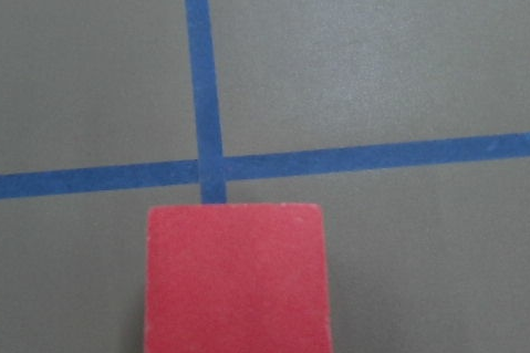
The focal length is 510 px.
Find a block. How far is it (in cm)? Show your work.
Position in the image: (238, 305)
Edge pixels: (146, 296), (328, 296)
Apparent size = 328 - 146 = 182 px
Real size ≈ 5.0 cm
Depth = focal length · real size / apparent size = 510 · 5.0 / 182 = 14.0 cm
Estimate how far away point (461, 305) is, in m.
0.185
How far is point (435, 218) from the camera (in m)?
0.193
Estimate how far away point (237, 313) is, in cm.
13.8
